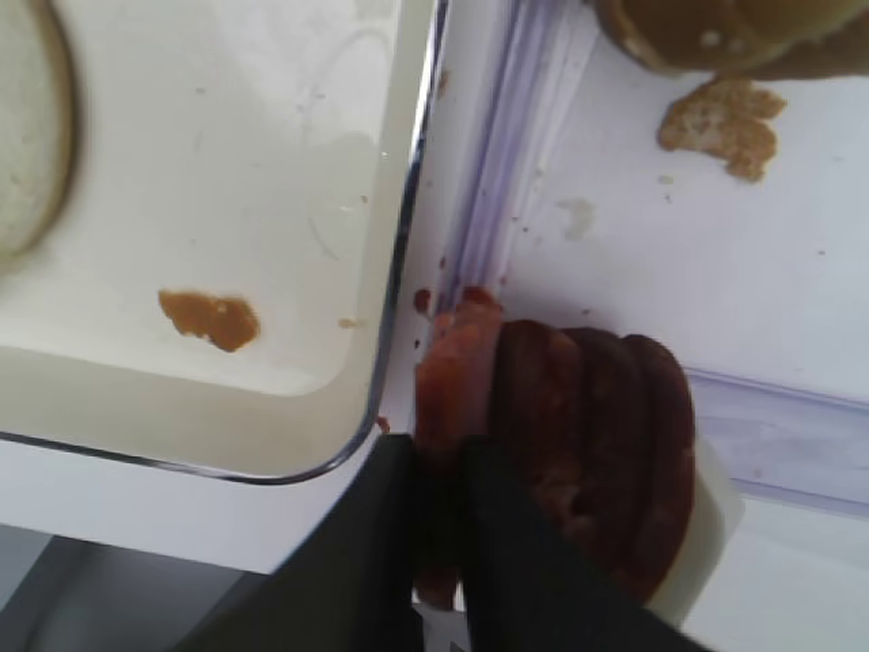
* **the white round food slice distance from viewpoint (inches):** 5.5
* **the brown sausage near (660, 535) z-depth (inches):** 5.0
